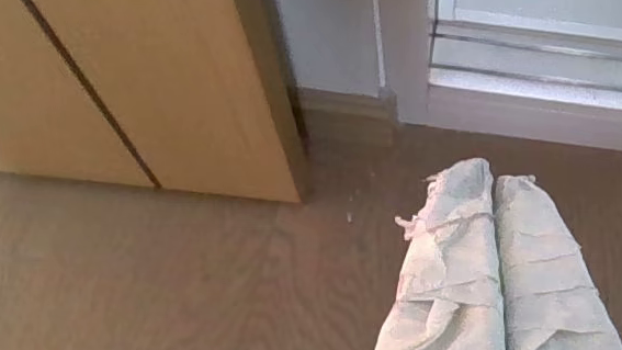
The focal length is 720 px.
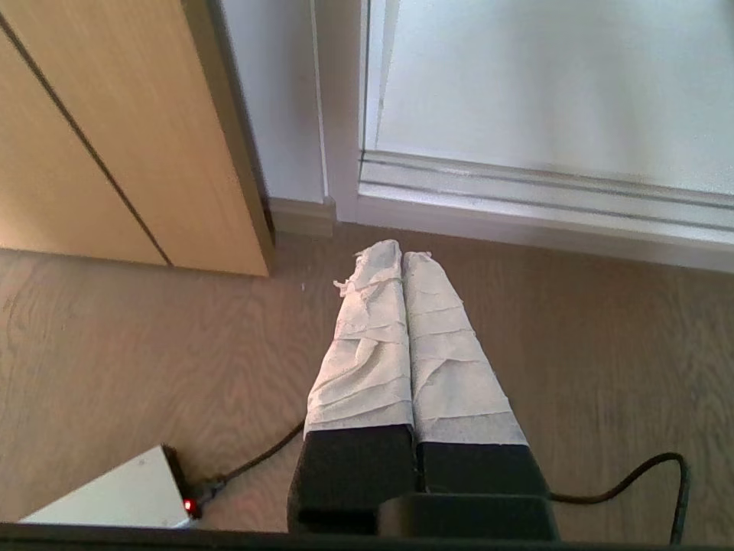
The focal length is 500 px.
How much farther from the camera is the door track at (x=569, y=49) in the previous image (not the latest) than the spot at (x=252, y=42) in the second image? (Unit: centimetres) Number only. 26.4
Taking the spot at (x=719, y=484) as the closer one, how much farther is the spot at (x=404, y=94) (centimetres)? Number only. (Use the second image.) 19.9
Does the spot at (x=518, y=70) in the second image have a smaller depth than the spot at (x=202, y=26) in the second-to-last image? no
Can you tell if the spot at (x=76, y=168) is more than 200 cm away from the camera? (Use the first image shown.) no
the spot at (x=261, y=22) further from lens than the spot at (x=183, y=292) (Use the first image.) no
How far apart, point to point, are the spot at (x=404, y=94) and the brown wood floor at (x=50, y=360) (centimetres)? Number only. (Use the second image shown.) 72.1
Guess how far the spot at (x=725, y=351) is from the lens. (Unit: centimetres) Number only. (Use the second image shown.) 77.3
